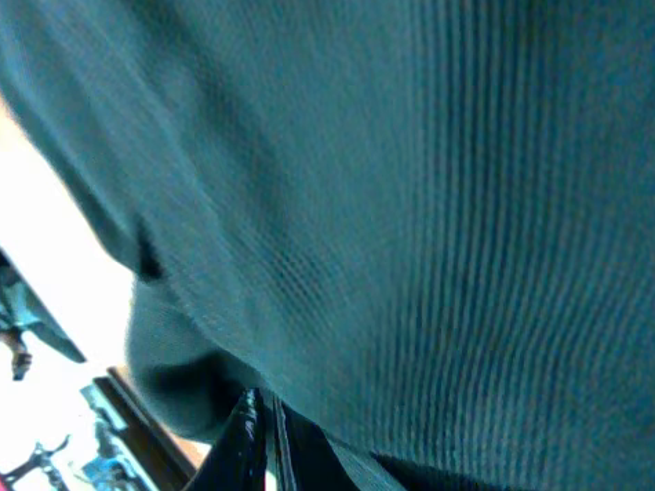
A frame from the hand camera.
Q: the spot at (88, 259) vs the spot at (134, 432), which is further away
A: the spot at (134, 432)
Q: If I'm looking through this camera, how far away is the spot at (25, 170)?
A: 0.271 m
Q: From where this photo was taken, how far away is the spot at (141, 439)?
A: 0.309 m
